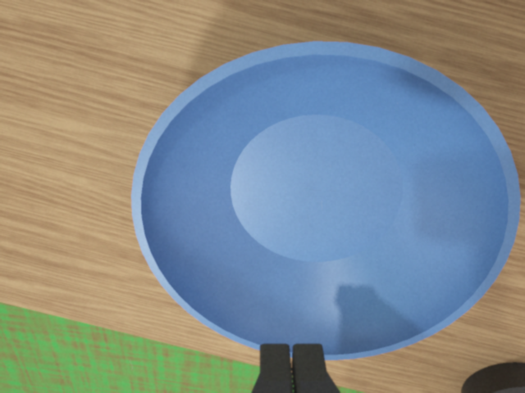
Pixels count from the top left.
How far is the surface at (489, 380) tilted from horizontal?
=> Approx. 90°
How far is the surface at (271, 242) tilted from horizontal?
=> Approx. 0°
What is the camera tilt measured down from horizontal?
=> Approx. 58°
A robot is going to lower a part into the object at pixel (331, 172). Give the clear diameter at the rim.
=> Approx. 16.8 cm
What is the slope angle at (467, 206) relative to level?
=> Approx. 46°
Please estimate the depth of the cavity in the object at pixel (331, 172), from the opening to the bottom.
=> Approx. 3.9 cm
